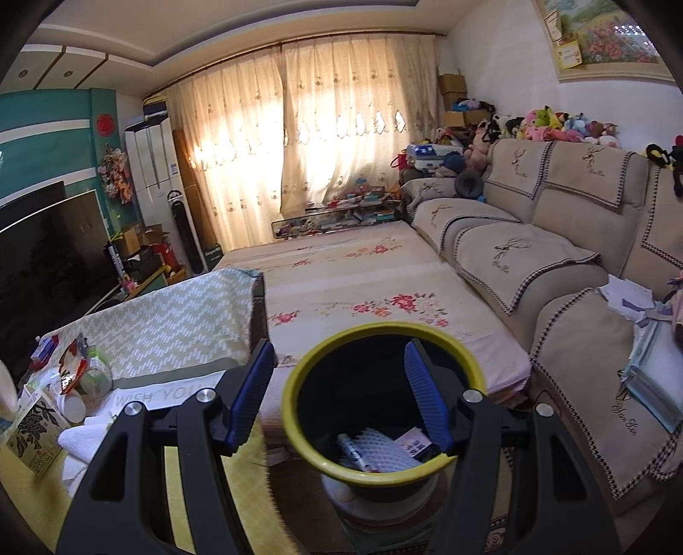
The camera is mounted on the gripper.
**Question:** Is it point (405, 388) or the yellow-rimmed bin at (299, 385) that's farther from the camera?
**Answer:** Looks like point (405, 388).

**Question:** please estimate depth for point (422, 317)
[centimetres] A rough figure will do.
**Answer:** Depth: 112 centimeters.

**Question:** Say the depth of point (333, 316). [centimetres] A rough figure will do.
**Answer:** Somewhere near 125 centimeters.

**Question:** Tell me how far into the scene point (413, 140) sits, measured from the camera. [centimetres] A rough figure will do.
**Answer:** The camera is 246 centimeters from point (413, 140).

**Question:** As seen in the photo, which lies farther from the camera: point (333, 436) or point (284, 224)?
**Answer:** The farther one is point (284, 224).

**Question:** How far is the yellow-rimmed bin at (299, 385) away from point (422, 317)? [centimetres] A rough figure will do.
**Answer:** ~92 centimeters

